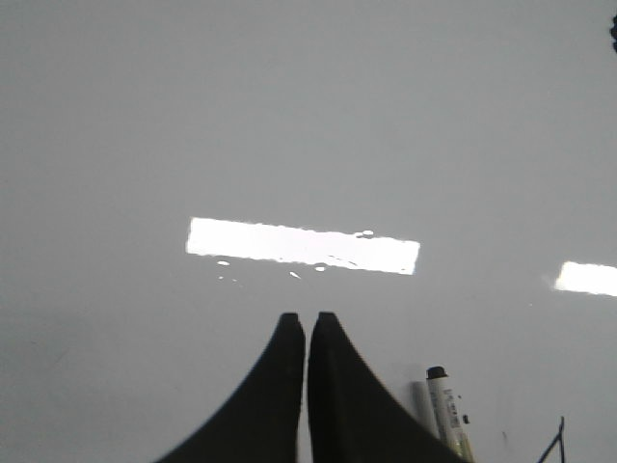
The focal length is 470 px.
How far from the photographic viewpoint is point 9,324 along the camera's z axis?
299 millimetres

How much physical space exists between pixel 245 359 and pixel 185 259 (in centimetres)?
8.4

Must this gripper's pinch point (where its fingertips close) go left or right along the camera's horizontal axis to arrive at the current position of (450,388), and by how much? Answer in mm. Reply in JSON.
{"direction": "right", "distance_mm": 103}

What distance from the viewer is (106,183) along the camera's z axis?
353 millimetres

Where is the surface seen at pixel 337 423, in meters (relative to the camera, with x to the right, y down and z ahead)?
(0.004, 0.031, 0.071)

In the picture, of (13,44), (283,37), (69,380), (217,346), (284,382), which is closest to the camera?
(284,382)

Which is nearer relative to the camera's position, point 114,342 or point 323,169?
point 114,342

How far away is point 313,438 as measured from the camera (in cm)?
10.2

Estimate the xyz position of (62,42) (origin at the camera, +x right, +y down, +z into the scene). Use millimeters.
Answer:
(-199, -136, 387)

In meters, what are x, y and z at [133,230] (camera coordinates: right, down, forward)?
(-0.127, 0.013, 0.346)

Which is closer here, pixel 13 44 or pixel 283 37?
pixel 13 44

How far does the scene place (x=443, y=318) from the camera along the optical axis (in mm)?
401

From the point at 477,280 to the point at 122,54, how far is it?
0.36 metres

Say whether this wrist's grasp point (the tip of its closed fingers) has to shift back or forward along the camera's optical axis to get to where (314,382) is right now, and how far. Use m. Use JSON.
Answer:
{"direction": "back", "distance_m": 0.019}

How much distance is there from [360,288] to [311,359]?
0.29 metres

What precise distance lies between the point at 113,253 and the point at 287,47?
0.836 feet

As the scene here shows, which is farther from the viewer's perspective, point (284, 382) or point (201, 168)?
point (201, 168)

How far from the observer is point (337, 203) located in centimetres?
41.3

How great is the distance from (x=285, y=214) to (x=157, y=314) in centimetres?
12.6

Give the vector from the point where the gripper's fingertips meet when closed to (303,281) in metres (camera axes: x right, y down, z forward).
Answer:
(-0.004, 0.021, 0.257)

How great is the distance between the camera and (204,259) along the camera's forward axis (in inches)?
13.98

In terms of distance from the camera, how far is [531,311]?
1.425 ft

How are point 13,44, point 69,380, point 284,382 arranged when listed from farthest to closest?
1. point 13,44
2. point 69,380
3. point 284,382

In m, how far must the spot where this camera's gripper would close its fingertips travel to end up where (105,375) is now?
0.24

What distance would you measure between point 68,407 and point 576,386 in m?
0.40

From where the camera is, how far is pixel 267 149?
0.41 meters

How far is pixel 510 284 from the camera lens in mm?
439
